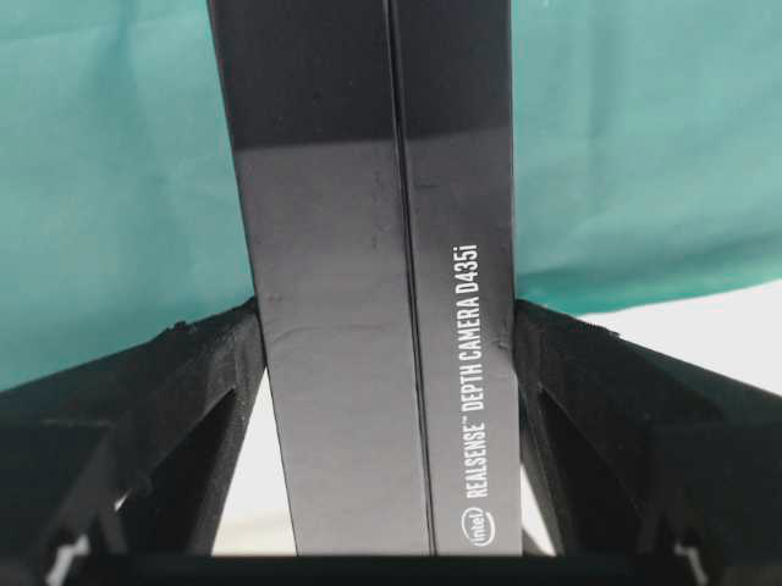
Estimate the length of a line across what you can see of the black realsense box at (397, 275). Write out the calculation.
Actual span: about 5.0 cm
Opposite edges: (255, 279), (512, 273)
Span in the image = sqrt((512 - 255)^2 + (279 - 273)^2) = 257 px
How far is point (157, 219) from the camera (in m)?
0.477
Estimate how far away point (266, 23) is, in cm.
13.1
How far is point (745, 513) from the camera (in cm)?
8.7
